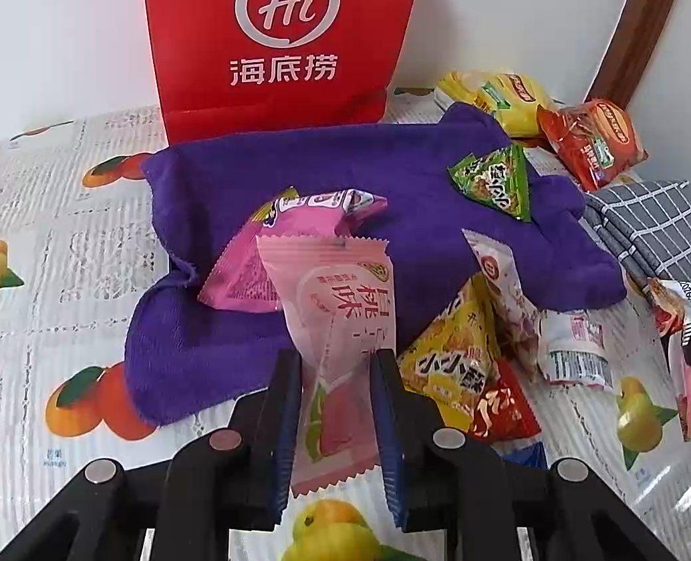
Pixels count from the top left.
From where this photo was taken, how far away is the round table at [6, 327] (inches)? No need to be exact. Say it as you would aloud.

Nine inches.

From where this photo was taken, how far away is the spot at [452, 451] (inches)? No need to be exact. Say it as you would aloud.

Three inches.

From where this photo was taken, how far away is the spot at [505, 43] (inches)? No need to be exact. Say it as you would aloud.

Nineteen inches.

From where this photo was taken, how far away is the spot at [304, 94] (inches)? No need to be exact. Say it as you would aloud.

Fourteen inches.

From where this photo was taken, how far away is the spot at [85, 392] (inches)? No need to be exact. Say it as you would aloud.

Eight inches.

